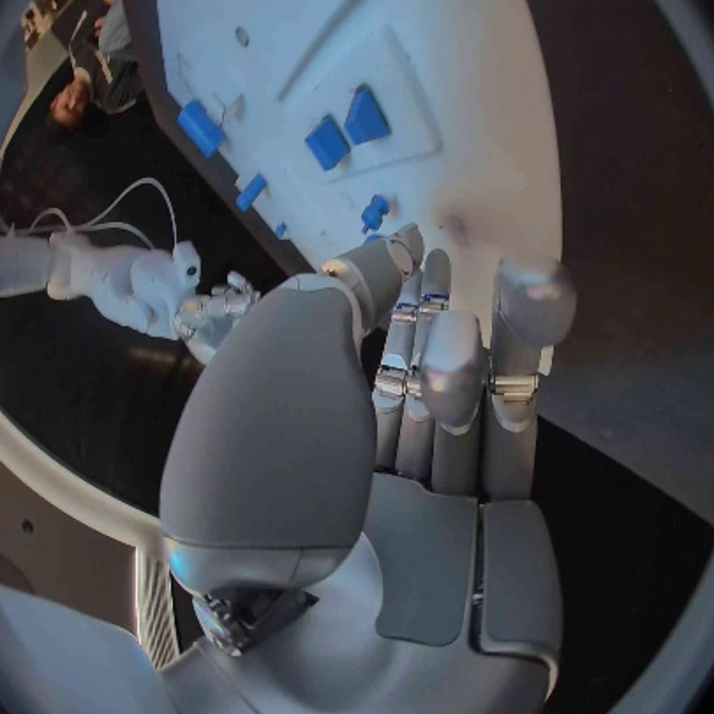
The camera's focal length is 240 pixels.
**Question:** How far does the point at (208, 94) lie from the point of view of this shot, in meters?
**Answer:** 0.140 m

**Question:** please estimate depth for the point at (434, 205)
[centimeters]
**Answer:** 13.3 cm

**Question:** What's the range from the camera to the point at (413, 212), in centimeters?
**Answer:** 15.2 cm

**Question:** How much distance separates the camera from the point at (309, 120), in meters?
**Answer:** 0.129 m

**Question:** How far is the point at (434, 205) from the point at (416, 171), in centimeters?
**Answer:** 2.1 cm

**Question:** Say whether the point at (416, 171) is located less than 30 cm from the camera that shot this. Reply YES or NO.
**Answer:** YES

